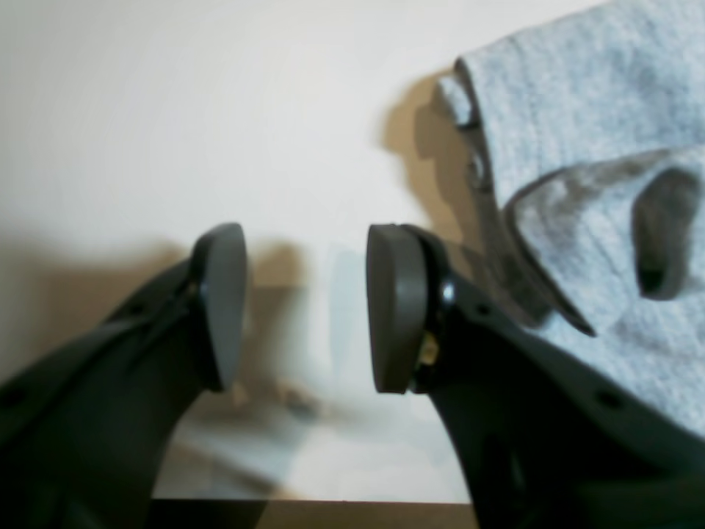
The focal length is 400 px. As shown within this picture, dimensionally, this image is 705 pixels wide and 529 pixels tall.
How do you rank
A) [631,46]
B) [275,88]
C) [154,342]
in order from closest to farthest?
[154,342] → [631,46] → [275,88]

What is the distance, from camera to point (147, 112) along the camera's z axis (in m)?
0.162

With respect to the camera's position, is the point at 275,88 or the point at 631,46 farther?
the point at 275,88

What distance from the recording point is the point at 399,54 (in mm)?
137

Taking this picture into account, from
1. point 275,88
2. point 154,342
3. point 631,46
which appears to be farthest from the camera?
point 275,88

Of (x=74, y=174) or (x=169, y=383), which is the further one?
(x=74, y=174)

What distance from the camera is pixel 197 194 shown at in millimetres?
168

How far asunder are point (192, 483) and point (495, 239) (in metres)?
0.195

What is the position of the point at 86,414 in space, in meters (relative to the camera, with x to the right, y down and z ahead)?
(-0.041, 0.023, 0.058)

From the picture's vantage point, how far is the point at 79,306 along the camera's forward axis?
19.3cm

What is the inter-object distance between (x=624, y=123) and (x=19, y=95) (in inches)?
9.38

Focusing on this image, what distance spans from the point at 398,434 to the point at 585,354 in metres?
0.078

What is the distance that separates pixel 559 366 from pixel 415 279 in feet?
0.098

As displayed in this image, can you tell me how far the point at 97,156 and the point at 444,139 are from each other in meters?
0.151

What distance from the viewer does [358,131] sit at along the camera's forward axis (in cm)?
14.5

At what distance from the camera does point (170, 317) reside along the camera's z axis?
7.9cm

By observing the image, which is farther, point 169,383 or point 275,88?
point 275,88

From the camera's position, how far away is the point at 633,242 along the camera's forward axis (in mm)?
107

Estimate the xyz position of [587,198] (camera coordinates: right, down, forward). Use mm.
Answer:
(56, -16, 101)

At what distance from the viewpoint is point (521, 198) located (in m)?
0.115

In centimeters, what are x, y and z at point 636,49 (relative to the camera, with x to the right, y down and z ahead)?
(7.0, -5.3, 10.5)

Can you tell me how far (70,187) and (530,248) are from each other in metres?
0.196

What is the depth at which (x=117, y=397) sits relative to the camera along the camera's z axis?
0.065 m
